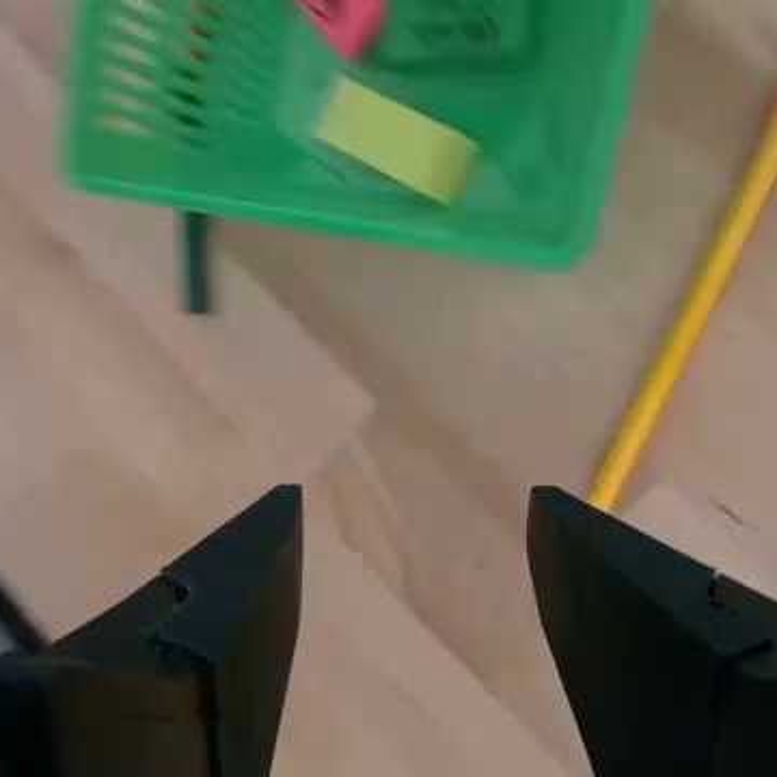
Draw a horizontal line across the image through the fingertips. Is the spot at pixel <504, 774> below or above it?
Below.
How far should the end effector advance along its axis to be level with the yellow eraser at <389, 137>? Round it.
5 inches.
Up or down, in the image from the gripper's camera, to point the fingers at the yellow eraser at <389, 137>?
Up.
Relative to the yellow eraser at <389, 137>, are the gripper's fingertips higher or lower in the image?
Lower.
